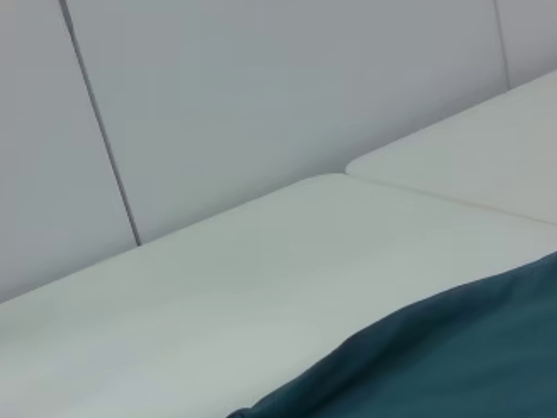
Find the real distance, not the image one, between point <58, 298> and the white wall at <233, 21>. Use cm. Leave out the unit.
26.3
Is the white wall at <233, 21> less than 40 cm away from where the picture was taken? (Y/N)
N
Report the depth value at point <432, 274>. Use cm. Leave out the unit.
62.6
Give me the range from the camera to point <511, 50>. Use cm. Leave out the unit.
95.9
